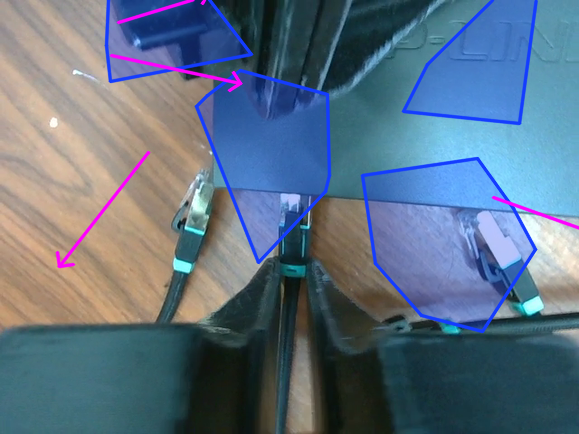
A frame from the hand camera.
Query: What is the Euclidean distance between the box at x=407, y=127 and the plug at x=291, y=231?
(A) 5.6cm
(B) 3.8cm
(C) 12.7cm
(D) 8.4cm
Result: (A)
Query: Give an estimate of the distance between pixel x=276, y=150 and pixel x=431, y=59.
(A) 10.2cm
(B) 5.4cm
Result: (B)
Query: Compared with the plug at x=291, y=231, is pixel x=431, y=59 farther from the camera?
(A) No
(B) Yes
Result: (A)
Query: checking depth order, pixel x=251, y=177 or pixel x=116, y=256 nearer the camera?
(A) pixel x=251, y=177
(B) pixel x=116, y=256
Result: (A)
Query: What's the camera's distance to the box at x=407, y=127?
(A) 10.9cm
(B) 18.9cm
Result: (A)
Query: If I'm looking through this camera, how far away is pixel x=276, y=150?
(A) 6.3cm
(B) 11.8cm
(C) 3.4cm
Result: (B)
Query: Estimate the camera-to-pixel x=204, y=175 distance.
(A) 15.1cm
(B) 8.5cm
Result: (A)
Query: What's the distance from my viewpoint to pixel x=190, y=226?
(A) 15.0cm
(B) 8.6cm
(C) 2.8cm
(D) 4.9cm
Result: (A)
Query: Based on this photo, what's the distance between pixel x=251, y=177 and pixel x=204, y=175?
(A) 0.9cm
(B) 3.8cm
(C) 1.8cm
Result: (B)
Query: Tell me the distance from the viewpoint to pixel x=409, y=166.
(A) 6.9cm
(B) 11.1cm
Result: (B)
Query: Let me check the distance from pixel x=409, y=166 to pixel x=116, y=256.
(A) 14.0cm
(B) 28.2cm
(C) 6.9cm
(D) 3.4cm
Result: (A)
